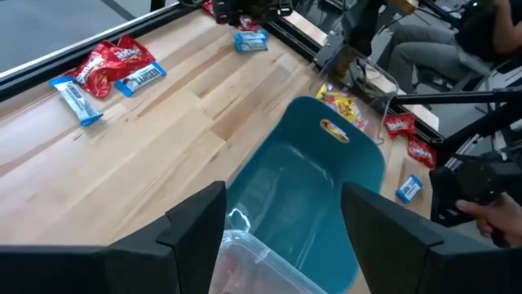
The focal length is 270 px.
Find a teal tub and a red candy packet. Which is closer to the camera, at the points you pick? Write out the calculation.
Teal tub: pixel (285, 187), depth ≈ 47.9 cm
Red candy packet: pixel (400, 123), depth ≈ 67.5 cm
Comparison: 47.9 < 67.5
Closer: teal tub
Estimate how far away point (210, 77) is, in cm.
55.3
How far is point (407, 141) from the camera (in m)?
0.692
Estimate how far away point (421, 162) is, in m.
0.667
